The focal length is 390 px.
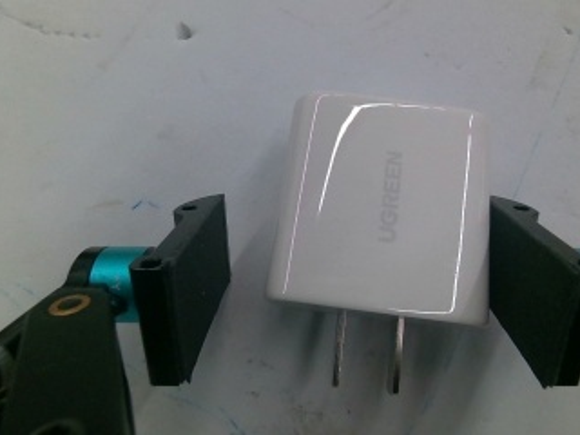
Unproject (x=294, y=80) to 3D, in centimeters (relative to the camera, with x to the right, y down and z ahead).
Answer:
(0.2, -4.3, 12.2)

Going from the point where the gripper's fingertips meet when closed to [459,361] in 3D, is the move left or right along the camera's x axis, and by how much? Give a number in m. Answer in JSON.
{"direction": "right", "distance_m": 0.027}

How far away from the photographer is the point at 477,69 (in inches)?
4.81

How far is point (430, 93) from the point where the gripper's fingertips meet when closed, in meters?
0.054

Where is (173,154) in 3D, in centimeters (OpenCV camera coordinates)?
(-3.4, -1.8, 11.7)

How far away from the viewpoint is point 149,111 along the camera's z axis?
0.121 meters

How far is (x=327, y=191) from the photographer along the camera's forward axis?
0.084 m

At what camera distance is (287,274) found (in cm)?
8.0

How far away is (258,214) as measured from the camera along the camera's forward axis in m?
0.111

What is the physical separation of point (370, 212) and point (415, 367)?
0.046 m

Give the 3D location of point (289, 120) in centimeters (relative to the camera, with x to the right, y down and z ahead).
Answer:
(0.0, -2.9, 11.9)

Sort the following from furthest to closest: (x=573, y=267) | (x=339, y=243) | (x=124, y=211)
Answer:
(x=124, y=211) → (x=339, y=243) → (x=573, y=267)

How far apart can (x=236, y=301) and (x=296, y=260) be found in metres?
0.032

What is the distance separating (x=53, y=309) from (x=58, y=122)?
77mm

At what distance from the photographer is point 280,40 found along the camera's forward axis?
127 mm

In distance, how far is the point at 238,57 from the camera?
0.125m

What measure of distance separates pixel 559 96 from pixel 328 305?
0.341 ft

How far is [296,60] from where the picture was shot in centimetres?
12.4

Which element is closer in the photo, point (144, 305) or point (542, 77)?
point (144, 305)

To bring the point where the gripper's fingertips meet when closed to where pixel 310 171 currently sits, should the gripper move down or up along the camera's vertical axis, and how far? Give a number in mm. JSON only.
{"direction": "up", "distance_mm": 17}

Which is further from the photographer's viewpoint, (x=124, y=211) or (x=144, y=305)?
(x=124, y=211)

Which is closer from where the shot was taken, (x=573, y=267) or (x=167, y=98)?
(x=573, y=267)

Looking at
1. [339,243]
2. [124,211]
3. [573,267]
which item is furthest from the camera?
[124,211]

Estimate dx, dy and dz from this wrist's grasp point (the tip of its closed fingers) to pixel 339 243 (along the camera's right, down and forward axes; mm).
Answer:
(-7, -2, -32)

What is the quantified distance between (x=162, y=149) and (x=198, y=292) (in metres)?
0.056

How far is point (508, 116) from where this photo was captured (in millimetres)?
117

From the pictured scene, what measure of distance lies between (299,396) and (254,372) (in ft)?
0.042
